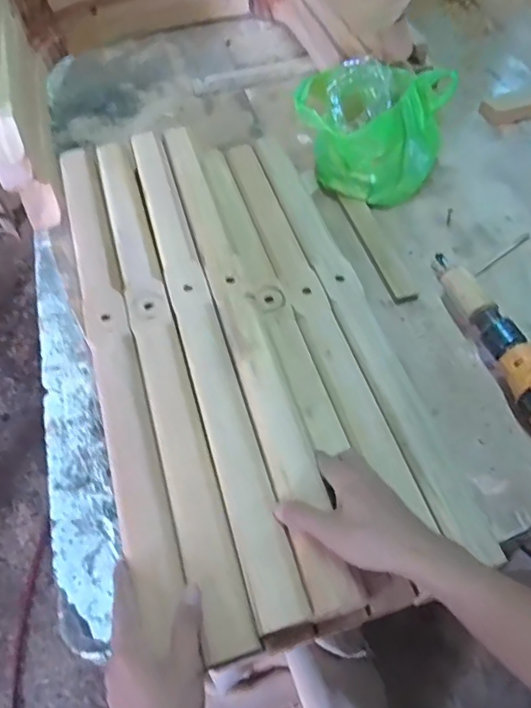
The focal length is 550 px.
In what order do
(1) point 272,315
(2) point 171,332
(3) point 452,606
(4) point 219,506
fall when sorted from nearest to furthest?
(3) point 452,606 → (4) point 219,506 → (2) point 171,332 → (1) point 272,315

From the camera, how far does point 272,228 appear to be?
733 millimetres

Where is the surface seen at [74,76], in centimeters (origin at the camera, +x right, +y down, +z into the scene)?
(-35.7, -51.9, 102.6)

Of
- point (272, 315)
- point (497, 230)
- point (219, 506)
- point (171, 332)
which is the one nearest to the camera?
point (219, 506)

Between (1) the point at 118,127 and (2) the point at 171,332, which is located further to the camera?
(1) the point at 118,127

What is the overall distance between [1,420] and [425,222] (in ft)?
4.10

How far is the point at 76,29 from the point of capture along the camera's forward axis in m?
1.06

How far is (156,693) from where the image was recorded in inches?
14.79

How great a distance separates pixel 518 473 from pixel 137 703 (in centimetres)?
41.4

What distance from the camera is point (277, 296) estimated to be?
0.66 m

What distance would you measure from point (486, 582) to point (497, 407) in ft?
0.89

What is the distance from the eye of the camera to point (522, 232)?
75.6cm

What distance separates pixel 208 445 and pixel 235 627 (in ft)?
0.52

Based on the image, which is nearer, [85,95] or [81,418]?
[81,418]

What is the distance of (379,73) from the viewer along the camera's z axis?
0.74 m

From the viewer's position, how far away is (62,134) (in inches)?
36.76

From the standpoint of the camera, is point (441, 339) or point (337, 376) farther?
point (441, 339)

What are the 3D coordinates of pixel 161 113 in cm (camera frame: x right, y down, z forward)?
(-18.3, -42.4, 96.6)

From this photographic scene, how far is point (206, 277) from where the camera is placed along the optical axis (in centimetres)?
62.4

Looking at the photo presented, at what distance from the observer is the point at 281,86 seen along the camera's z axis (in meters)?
0.97

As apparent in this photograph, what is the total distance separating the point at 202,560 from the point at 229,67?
90.5 cm

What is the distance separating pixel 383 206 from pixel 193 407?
44.0cm

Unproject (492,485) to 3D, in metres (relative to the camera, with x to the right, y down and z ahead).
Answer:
(0.233, 0.135, 0.563)
